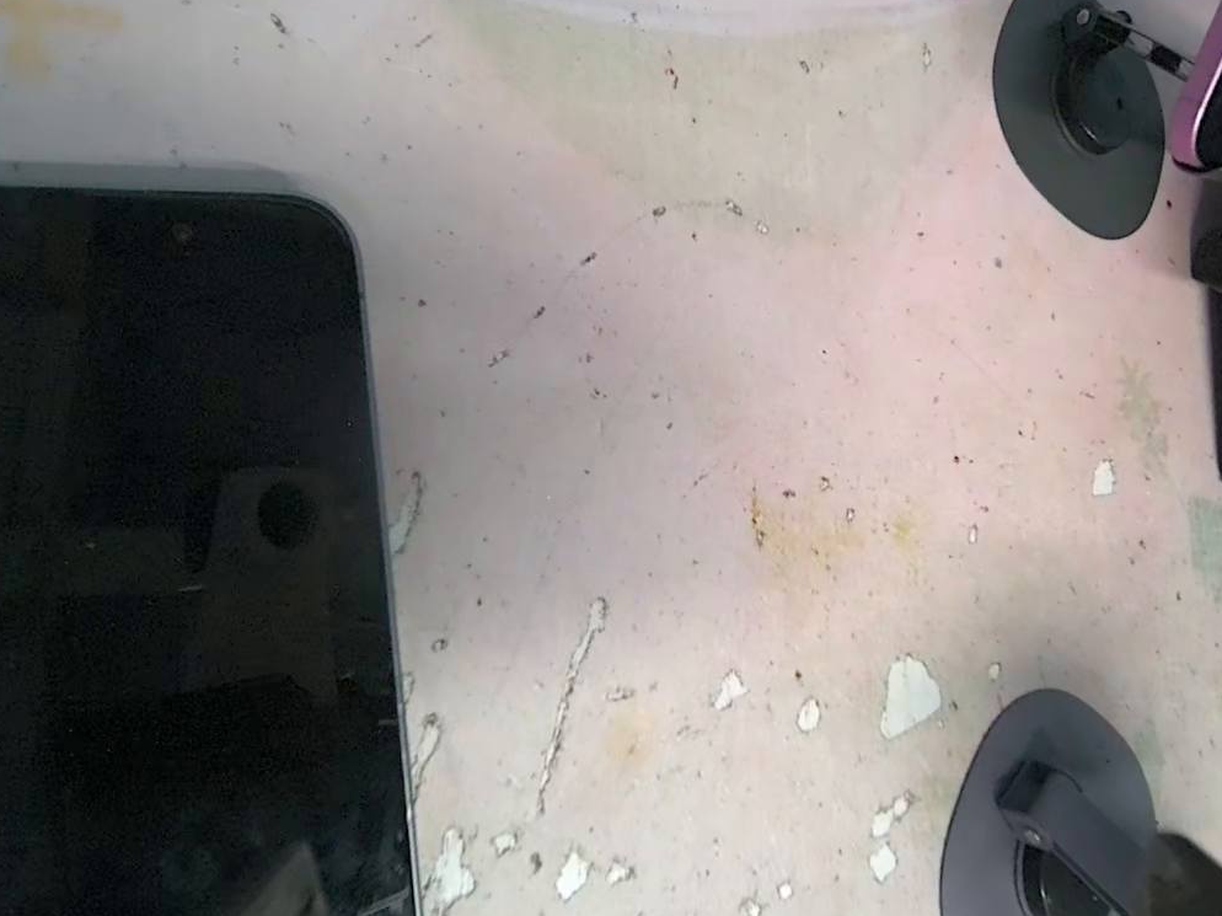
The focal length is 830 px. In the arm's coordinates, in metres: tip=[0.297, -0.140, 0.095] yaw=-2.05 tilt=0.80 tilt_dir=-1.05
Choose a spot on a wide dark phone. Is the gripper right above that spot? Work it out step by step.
Wide dark phone: at (117, 407)
Spot straight below the gripper: (500, 741)
Offset right in the image: about -0.068 m
Offset up in the image: about 0.058 m
Image right, in the arm's axes = (cos(yaw), sin(yaw)) = (cos(-2.05), sin(-2.05)) = (-0.461, -0.887)
Image up, in the arm's axes = (-sin(yaw), cos(yaw)) = (0.887, -0.461)
Move = offset right * image right + offset up * image up = -0.068 * (-0.461, -0.887) + 0.058 * (0.887, -0.461) = (0.083, 0.034) m
Goal = tip + move = (0.297, -0.140) + (0.083, 0.034) = (0.380, -0.106) m
Distance to move = sqrt(0.083^2 + 0.034^2) = 0.090 m
Lined up (within 0.02 m)? 0.090 >= 0.02, so no
